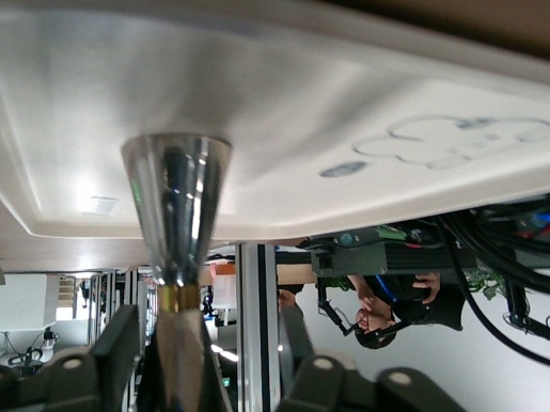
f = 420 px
Seen from the wrist camera, the jigger sits off the gripper axis vertically, at 7.0 cm up.
Measured sideways from the fingers, the position of the jigger is 0.8 cm to the left.
